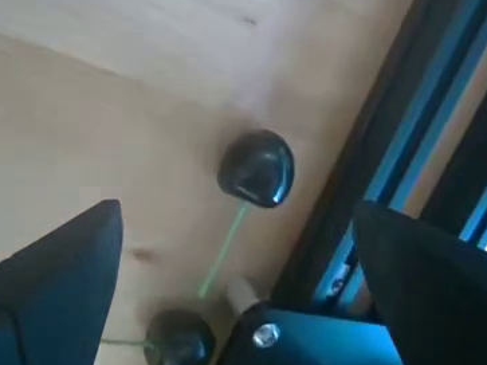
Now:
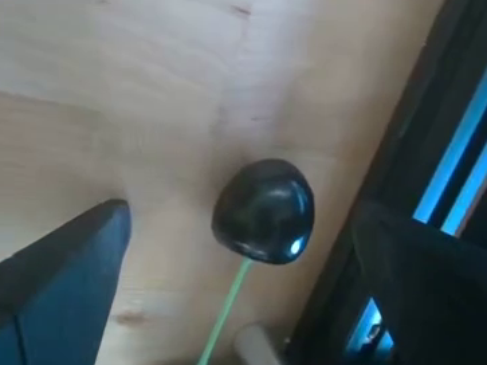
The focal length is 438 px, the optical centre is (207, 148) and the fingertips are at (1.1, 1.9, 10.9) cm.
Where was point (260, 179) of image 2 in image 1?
[255, 140]
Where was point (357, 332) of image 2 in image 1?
[324, 280]
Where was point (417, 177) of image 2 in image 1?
[375, 156]
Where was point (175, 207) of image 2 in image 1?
[189, 162]
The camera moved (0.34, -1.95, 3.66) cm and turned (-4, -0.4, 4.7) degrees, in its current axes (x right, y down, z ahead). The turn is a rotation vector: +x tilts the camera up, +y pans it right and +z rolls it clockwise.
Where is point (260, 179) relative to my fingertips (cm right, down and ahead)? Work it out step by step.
Same point in image 1: (255, 140)
Lens distortion: small
Corrected for the turn = (255, 140) rotated by (4, 0.4, -4.7) degrees = (256, 105)
Disparity in y = 105 − 179 = -74 px
Pixels from centre = 105 − 148 = -43 px
Depth = (focal length × move down − pixels from centre × move ahead) ÷ disparity = (438 × (-1.95) − (-43) × 3.66) ÷ (-74) = (-854.1 − (-157.38)) ÷ (-74) = -696.72 ÷ (-74) = 9.4 cm
Right of the camera = (x − centre x) × depth ÷ focal length = (260 − 207) × 9.4 ÷ 438 = 1.1 cm
Down from the camera = (y − centre y) × depth ÷ focal length = (179 − 148) × 9.4 ÷ 438 = 0.7 cm
From the fingertips = (right, down, depth) − fingertips = (1.1, 0.7, 9.4) − (1.1, 1.9, 10.9) = (0.0, -1.2, -1.5) cm
Between the fingers? maybe
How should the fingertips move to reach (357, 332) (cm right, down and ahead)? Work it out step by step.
Same point in image 1: (324, 280)
Lens distortion: small
Corrected for the turn = (324, 280) rotated by (4, 0.4, -4.7) degrees = (334, 238)
Disparity in y = 238 − 332 = -94 px
Pixels from centre = 238 − 148 = 90 px
Depth = (focal length × move down − pixels from centre × move ahead) ÷ disparity = (438 × (-1.95) − 90 × 3.66) ÷ (-94) = (-854.1 − 329.4) ÷ (-94) = -1183.5 ÷ (-94) = 12.6 cm
Right of the camera = (x − centre x) × depth ÷ focal length = (357 − 207) × 12.6 ÷ 438 = 4.3 cm
Down from the camera = (y − centre y) × depth ÷ focal length = (332 − 148) × 12.6 ÷ 438 = 5.3 cm
From the fingertips = (right, down, depth) − fingertips = (4.3, 5.3, 12.6) − (1.1, 1.9, 10.9) = (3.2, 3.4, 1.7) cm
Between the fingers? no
